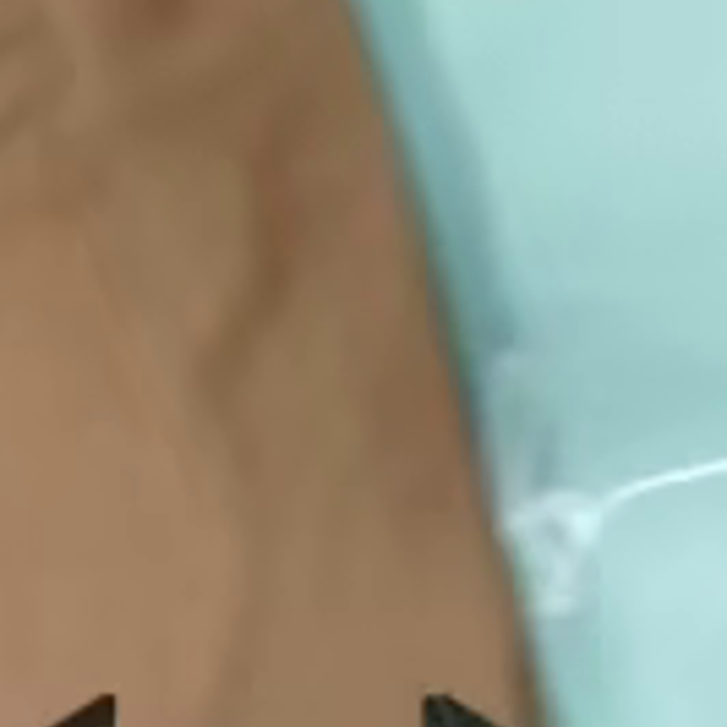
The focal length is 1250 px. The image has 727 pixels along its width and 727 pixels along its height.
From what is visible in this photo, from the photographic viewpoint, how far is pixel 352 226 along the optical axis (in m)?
0.23

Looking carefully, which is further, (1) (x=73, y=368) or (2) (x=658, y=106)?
(1) (x=73, y=368)

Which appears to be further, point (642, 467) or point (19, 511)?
point (19, 511)

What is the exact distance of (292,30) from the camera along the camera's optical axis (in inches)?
9.09

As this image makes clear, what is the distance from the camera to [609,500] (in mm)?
219

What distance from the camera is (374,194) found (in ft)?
0.75

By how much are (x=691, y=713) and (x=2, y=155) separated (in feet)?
0.60

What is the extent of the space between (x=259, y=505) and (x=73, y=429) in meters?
0.05

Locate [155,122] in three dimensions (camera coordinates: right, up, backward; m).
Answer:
(-0.041, 0.047, -0.250)

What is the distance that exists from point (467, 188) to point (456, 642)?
0.282 feet

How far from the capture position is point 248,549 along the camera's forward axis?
0.26 meters

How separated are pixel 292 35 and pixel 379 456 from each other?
0.08 meters

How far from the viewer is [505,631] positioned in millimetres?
235

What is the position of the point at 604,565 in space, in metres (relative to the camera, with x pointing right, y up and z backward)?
(0.042, -0.036, -0.222)

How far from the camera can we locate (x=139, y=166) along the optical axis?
0.837 ft

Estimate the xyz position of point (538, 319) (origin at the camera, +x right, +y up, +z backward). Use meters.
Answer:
(0.030, 0.007, -0.218)

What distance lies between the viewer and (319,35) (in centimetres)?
22.8

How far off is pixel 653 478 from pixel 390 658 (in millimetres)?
69

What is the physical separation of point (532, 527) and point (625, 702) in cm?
3.5

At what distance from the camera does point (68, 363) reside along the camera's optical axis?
27.8cm

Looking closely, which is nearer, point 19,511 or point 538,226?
point 538,226
